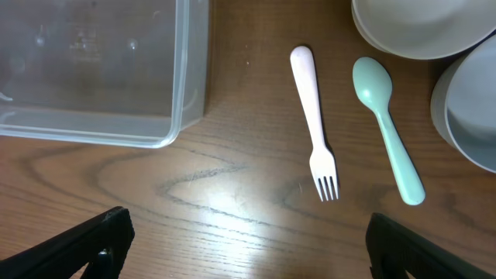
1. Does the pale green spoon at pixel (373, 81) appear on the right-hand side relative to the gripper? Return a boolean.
True
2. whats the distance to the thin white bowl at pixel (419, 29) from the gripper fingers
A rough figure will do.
Roughly 10 inches.
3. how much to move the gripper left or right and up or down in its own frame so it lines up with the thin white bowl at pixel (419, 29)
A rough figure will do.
Right by 6 inches, then up by 3 inches.
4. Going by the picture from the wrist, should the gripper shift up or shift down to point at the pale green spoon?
Up.
